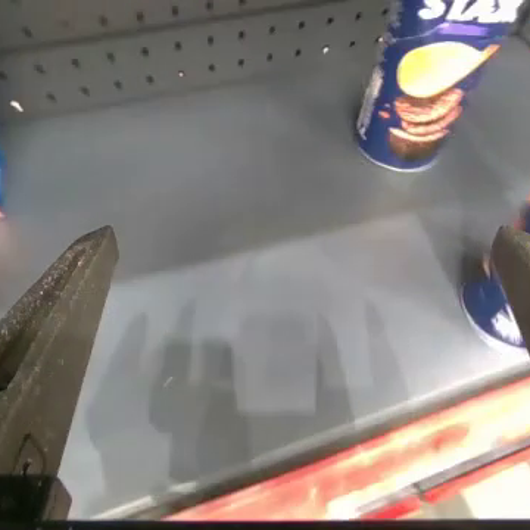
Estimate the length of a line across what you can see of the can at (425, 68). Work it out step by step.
True span ≈ 6.2 cm
Endpoints: (383, 45), (468, 92)
Span in the image = √((468 - 383)² + (92 - 45)²) = 97 px
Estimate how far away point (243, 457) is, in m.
0.24
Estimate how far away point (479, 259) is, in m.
0.32
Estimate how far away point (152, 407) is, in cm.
24.9
